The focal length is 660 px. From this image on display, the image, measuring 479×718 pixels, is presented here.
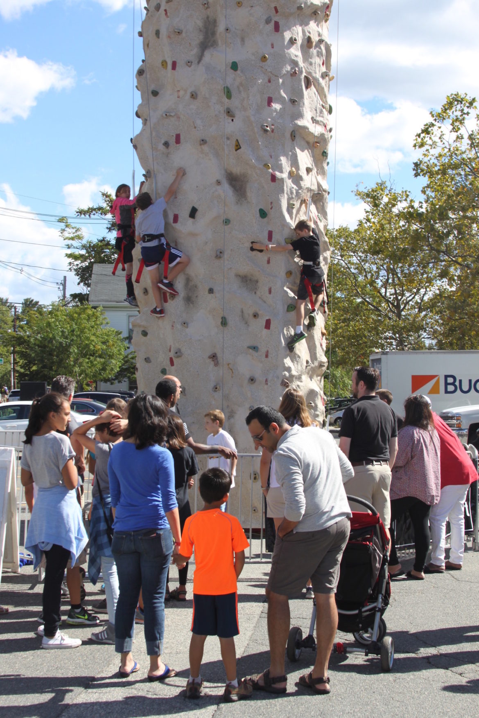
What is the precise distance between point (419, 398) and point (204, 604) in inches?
154

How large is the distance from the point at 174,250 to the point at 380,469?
4962mm

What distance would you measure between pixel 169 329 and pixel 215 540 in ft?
19.4

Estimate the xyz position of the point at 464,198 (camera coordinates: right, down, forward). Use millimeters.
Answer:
(8691, -6216, 25406)

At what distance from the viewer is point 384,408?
617 centimetres

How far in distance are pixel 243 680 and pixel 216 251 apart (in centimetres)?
658

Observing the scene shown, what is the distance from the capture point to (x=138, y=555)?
14.4ft

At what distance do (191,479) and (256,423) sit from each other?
2.07 m

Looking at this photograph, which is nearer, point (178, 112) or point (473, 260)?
point (178, 112)

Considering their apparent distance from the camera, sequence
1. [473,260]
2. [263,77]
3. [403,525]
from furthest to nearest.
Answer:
1. [473,260]
2. [263,77]
3. [403,525]

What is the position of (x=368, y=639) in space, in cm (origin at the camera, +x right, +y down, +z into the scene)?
(97, 211, 495)

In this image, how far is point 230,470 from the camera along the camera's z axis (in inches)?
272

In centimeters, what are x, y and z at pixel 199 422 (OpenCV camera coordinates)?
(-59, 93, 966)

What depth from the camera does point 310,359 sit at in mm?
10234

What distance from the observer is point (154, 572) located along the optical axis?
433 cm

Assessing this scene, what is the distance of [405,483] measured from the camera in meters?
7.00

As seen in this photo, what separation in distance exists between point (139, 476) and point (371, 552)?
1.73 m

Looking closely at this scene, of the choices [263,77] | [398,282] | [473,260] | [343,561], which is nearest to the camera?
[343,561]

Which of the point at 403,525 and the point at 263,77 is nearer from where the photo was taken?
the point at 403,525

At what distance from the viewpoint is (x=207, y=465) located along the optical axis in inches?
338

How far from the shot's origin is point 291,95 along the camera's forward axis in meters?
9.81

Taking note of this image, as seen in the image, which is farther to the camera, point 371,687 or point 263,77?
point 263,77

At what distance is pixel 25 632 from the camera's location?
17.9ft
